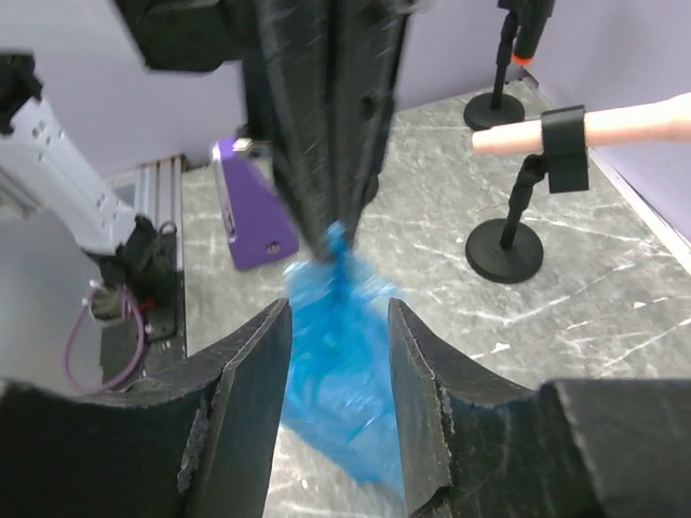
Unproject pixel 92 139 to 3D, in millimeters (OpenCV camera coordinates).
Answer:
(-480, -215, 774)

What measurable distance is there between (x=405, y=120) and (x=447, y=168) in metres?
0.154

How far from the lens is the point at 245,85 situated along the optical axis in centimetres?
18.7

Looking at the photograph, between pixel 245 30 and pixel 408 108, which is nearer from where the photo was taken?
pixel 245 30

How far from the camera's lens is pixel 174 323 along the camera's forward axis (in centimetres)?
62.5

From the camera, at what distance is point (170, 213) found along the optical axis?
2.510ft

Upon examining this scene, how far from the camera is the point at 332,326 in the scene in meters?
0.189

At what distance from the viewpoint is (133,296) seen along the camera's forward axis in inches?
24.79

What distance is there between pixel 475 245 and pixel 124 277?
500 mm

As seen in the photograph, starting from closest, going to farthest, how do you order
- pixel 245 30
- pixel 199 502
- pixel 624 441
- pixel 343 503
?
pixel 624 441 < pixel 199 502 < pixel 245 30 < pixel 343 503

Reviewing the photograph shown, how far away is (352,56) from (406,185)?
581 millimetres

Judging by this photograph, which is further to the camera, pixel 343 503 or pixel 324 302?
pixel 343 503

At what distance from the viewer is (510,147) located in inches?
17.84

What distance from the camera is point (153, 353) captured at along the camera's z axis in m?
0.607

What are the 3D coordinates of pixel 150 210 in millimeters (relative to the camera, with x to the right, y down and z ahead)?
(-371, -83, 773)

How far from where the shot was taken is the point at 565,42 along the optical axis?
742 mm

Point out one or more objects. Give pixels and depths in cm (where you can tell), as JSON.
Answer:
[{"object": "hanging bag", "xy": [336, 362]}, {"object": "small stand", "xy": [561, 134], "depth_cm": 42.3}]

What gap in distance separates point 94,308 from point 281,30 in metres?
0.654
